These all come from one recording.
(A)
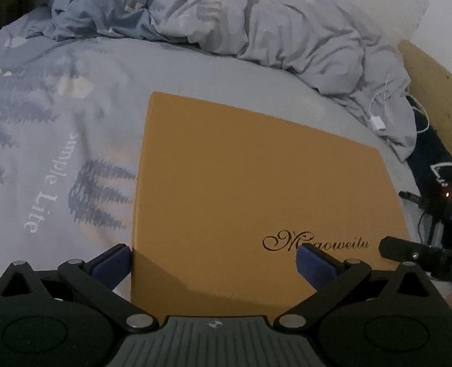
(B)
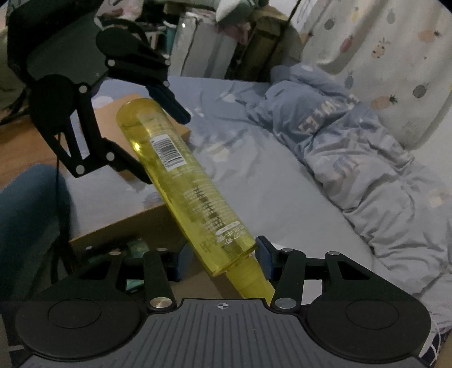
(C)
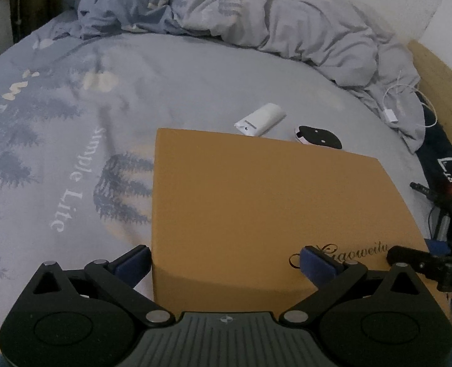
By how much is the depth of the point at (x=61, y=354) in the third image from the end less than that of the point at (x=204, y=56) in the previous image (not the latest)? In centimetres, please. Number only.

114.4

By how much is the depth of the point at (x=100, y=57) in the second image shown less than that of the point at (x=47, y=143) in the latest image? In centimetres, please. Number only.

15.1

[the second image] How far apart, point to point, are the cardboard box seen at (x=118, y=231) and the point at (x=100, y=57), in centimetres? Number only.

33.9

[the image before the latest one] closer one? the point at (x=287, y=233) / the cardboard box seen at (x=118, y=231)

cardboard box seen at (x=118, y=231)

